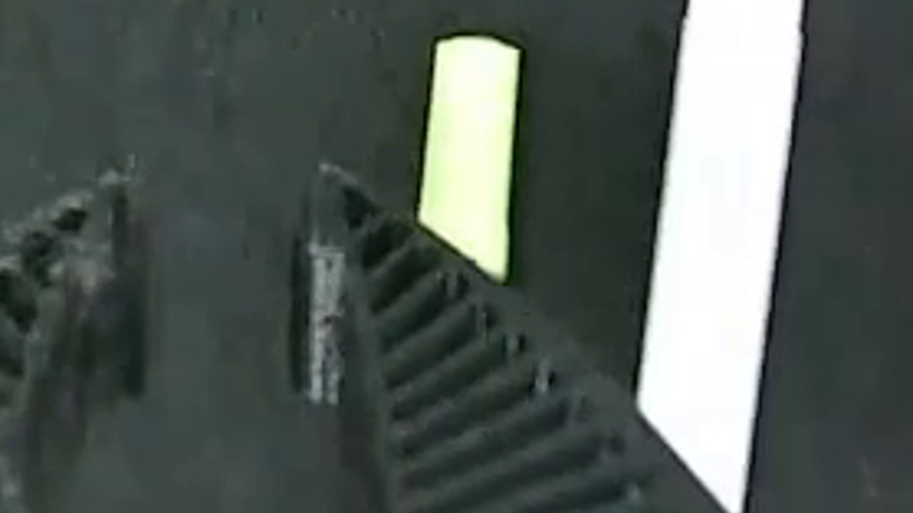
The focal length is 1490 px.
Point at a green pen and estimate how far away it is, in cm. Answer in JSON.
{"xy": [471, 143], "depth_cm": 17.0}
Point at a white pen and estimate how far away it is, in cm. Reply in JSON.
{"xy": [727, 156], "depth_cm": 17.1}
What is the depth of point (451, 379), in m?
0.108
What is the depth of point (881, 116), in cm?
17.7
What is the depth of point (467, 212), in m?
0.170
